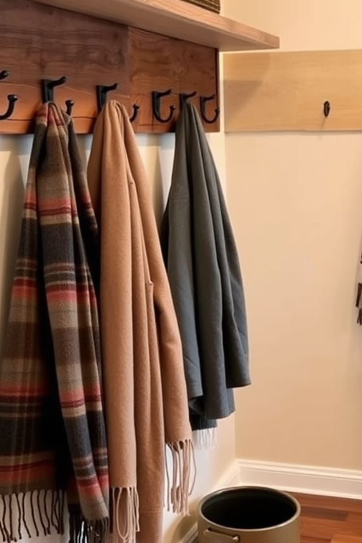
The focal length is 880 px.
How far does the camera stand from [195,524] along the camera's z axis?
2.81m

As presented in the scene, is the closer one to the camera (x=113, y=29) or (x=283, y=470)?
(x=113, y=29)

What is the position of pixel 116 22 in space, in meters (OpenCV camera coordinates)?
(-0.15, -0.60, 2.14)

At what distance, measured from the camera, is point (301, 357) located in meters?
3.26

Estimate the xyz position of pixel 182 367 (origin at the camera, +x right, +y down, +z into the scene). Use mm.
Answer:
(3, 230, 2131)

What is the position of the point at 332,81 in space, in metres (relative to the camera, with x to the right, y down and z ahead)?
(0.53, -0.66, 3.06)

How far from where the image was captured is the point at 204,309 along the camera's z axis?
8.04ft

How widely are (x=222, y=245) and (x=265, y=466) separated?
1212mm

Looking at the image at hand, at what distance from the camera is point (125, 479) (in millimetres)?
1874

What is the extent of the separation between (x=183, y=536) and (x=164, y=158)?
116 cm

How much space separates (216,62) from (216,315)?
0.95 meters

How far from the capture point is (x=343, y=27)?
304 centimetres

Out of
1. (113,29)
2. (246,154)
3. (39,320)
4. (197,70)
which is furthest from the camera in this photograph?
(246,154)

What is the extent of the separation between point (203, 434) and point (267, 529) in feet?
1.86

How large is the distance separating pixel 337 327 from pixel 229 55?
1064mm

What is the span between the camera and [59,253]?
174cm

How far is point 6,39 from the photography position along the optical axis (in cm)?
172

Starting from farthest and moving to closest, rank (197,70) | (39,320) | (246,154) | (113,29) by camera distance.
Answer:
(246,154)
(197,70)
(113,29)
(39,320)

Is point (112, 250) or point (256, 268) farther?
point (256, 268)

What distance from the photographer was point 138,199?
2036 millimetres

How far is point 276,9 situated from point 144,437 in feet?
5.80

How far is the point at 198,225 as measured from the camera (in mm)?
2446
